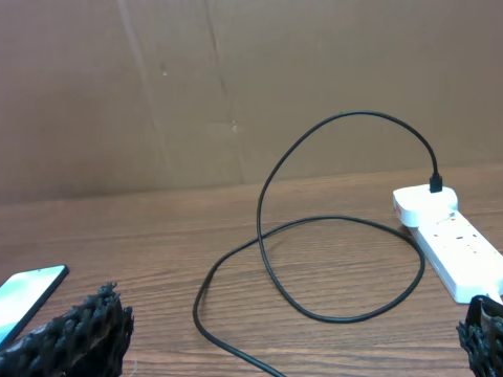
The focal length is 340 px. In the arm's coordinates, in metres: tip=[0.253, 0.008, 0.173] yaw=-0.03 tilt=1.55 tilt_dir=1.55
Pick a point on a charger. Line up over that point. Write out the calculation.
Charger: pixel (476, 271)
Spot straight below the gripper: below the picture
Gap right in the picture ≈ 0.145 m
Gap up in the picture ≈ 0.186 m
Picture right, in the arm's axes = (cos(yaw), sin(yaw)) = (cos(-0.03), sin(-0.03)) = (1.000, -0.030)
Picture up, in the arm's axes = (-sin(yaw), cos(yaw)) = (0.030, 1.000)
Move = gap right × picture right + gap up × picture up = 0.145 × (1.000, -0.030) + 0.186 × (0.030, 1.000) = (0.151, 0.182) m
New position = tip + move = (0.253, 0.008) + (0.151, 0.182) = (0.404, 0.190) m
Length of the move = √(0.151² + 0.182²) = 0.236 m
Already lined up (within 0.02 m)? 0.236 ≥ 0.02, so no
